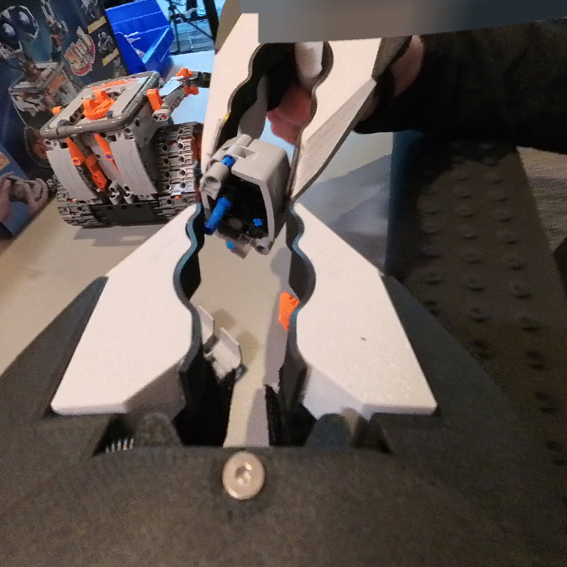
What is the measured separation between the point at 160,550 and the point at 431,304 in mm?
207

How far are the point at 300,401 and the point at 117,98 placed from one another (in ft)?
0.98

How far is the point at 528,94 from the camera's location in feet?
0.85

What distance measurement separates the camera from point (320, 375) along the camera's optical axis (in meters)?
0.07

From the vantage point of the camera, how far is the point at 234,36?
15.3 centimetres

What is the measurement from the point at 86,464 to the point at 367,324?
0.199ft

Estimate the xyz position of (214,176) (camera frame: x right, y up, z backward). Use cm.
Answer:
(-2.7, 4.2, -12.3)

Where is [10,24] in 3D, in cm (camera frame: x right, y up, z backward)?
(-28.9, 27.4, -29.5)

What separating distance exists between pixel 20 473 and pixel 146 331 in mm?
31

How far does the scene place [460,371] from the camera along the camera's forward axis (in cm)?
7.5

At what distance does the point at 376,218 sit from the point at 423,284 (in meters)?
0.09

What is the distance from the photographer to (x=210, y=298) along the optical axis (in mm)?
272

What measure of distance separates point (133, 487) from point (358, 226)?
27.0 centimetres

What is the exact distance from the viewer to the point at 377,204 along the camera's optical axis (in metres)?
0.31

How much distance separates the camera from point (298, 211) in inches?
4.85

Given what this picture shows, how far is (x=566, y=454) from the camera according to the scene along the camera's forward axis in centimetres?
17.5

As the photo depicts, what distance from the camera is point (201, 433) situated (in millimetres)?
211

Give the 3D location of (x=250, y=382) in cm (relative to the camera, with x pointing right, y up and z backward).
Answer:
(-2.3, -6.2, -23.0)
